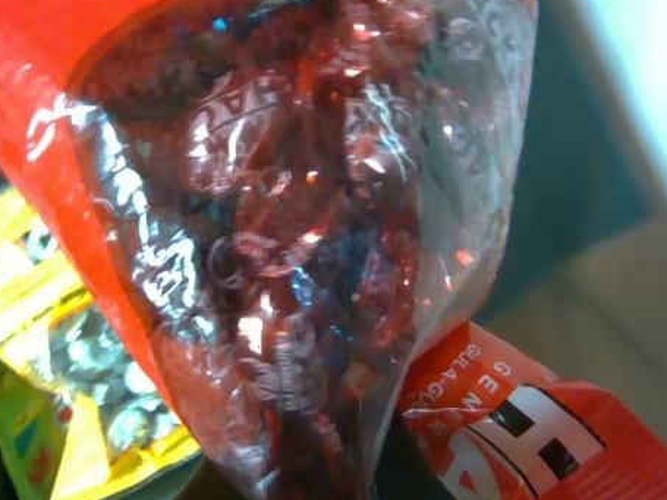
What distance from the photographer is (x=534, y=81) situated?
329 mm

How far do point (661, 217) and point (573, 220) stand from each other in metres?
0.069

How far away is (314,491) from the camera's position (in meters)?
0.065

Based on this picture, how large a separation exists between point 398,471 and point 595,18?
0.384 metres

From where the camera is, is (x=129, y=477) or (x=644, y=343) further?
(x=644, y=343)

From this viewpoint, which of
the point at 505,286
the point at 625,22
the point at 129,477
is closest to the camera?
the point at 129,477

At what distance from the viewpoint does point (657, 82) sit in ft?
1.128

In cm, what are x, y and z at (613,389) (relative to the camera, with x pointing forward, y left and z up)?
(33.0, -18.8, -9.4)

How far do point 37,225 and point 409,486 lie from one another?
0.232 m

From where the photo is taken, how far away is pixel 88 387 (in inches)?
8.71

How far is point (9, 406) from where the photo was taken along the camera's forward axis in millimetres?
233

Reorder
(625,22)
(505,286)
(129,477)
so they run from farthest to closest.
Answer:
(625,22), (505,286), (129,477)

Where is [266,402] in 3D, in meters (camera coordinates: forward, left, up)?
(0.065, 0.009, -0.021)

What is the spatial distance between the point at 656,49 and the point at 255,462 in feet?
1.288

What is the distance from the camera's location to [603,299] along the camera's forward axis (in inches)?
13.08

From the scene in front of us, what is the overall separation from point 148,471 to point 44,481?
57 mm

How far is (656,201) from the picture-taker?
1.127 ft

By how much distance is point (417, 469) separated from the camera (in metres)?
0.066

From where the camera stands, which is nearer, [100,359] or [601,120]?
[100,359]

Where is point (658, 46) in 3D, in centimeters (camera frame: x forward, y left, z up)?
(33.5, -22.0, 13.8)

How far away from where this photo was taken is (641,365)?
33.5cm
